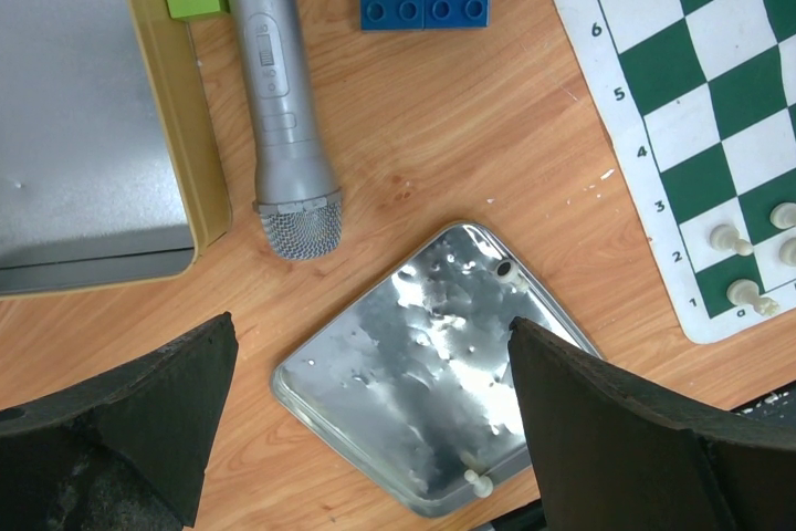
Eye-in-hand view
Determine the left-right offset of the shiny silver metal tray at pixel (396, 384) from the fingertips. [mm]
right by 15 millimeters
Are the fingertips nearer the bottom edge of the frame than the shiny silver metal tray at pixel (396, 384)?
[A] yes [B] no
[B] no
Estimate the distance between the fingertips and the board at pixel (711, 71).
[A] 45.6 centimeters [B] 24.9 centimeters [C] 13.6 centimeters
[B] 24.9 centimeters
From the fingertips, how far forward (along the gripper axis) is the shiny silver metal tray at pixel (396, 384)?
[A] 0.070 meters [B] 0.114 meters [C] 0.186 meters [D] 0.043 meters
[A] 0.070 meters
